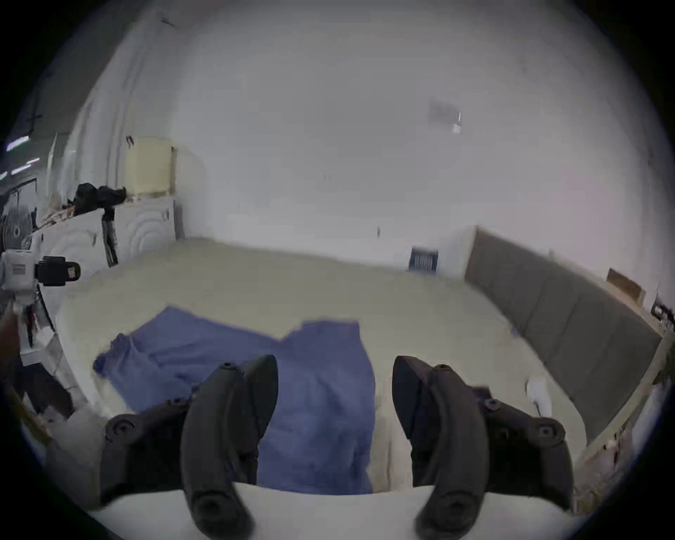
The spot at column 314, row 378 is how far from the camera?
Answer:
Roughly 0.385m from the viewpoint.
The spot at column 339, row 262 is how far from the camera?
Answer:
Roughly 1.177m from the viewpoint.
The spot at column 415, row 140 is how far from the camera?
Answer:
Roughly 0.956m from the viewpoint.
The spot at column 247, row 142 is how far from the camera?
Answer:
Roughly 1.089m from the viewpoint.
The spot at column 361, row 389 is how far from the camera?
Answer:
Roughly 0.365m from the viewpoint.
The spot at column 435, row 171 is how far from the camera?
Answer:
Roughly 0.998m from the viewpoint.
